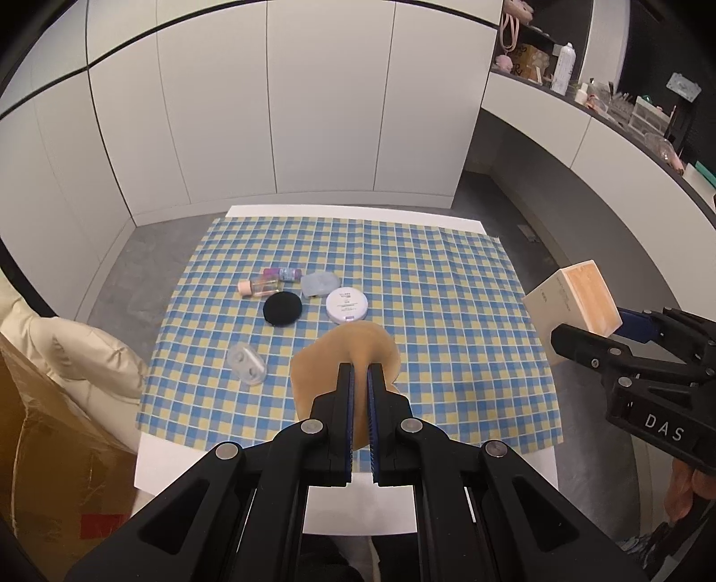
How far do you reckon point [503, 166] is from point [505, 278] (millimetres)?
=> Roughly 1570 mm.
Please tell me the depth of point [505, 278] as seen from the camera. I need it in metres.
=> About 0.437 m.
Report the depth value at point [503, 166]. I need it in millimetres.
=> 1499 mm or so.
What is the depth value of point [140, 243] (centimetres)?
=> It's 108.7 cm away.
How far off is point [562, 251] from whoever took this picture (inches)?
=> It's about 44.4 in away.
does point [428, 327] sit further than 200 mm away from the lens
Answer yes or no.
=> Yes
